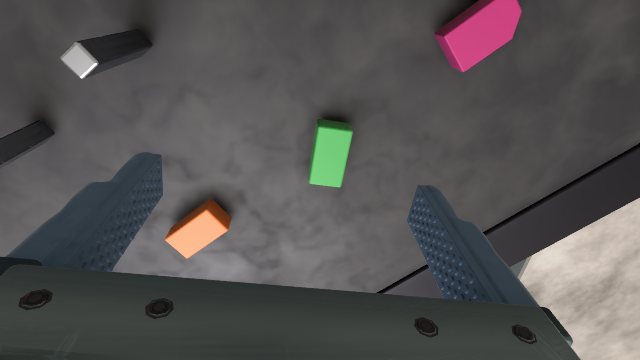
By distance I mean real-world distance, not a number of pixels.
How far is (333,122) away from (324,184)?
0.06 m

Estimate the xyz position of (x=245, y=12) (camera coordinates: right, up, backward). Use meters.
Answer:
(-0.057, 0.129, -0.282)

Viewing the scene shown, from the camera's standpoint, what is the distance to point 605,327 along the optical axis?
65.31 inches

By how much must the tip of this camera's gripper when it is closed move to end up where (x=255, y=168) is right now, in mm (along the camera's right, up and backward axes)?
(-48, 15, -178)

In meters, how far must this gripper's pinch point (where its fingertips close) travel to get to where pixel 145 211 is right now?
0.06

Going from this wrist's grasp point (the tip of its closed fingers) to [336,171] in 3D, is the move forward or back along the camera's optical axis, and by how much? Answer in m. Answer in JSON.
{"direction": "forward", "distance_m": 0.159}

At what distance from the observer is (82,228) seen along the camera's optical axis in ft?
0.34

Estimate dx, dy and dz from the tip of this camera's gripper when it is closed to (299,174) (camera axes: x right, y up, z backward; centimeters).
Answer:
(-0.7, 0.9, -18.3)

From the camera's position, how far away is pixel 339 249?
38.8 centimetres

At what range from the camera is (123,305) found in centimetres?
6.5

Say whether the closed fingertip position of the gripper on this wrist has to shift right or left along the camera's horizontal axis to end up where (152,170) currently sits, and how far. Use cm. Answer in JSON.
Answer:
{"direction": "left", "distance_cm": 5.2}

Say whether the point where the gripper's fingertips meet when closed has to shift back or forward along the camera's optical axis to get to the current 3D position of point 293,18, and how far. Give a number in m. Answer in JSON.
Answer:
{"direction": "forward", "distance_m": 0.122}

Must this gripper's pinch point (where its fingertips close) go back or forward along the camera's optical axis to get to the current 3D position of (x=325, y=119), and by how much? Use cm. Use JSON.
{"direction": "forward", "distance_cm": 16.0}

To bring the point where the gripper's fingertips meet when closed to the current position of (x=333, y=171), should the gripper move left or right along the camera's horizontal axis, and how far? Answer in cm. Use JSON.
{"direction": "right", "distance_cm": 2.4}

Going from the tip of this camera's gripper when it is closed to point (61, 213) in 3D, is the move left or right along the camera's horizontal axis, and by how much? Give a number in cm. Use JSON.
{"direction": "left", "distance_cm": 6.3}

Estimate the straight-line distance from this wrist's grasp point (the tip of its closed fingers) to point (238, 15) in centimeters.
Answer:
18.5

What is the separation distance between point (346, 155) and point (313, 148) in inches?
1.17

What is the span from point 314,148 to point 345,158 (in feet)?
0.09

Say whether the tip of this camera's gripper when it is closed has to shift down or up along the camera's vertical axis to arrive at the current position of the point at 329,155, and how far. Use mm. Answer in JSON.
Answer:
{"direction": "up", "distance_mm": 25}

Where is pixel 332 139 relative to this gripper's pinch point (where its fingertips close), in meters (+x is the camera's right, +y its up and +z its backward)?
(0.023, 0.038, -0.146)
